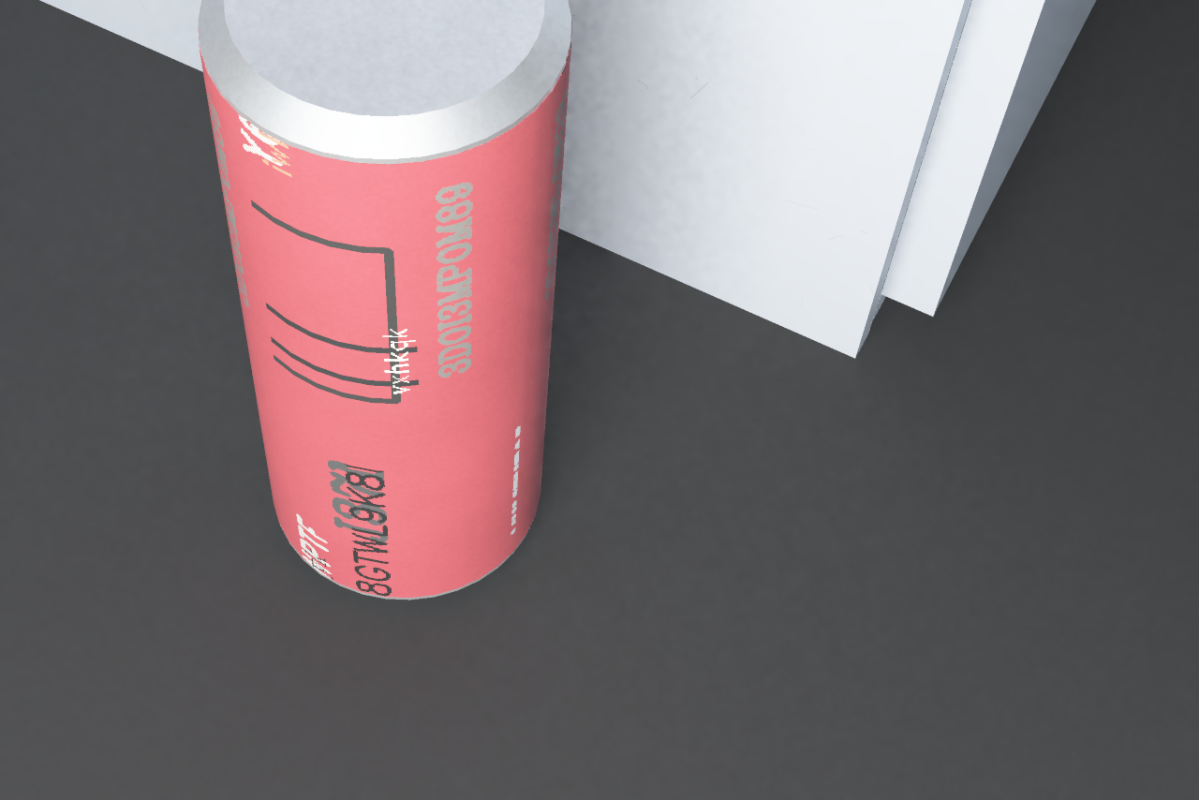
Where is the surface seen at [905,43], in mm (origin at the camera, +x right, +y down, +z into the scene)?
(54, -63, 323)

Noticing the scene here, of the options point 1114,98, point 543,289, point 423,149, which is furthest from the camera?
point 1114,98

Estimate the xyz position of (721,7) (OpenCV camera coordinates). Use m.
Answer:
(0.022, -0.072, 0.337)

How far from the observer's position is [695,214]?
0.385 metres

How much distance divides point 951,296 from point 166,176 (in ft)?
0.580

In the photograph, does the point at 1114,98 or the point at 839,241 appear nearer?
the point at 839,241

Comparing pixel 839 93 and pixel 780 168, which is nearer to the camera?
pixel 839 93

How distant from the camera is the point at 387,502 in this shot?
32.2cm

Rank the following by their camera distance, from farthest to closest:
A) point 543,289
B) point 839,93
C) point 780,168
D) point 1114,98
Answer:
1. point 1114,98
2. point 780,168
3. point 839,93
4. point 543,289

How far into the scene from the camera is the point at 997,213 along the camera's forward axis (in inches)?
16.60

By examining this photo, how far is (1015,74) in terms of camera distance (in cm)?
33.2

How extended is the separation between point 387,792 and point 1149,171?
0.756 feet

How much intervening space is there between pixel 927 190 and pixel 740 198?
38mm

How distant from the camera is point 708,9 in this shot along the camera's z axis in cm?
34.0

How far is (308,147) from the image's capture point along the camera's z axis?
0.249 m

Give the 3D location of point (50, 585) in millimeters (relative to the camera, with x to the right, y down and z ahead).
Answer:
(-105, 36, 354)

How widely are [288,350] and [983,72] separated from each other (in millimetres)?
136

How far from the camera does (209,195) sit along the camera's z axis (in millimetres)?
410

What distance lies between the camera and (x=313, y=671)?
0.347 meters

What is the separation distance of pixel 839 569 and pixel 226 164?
0.515ft

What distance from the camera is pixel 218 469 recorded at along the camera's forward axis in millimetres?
371
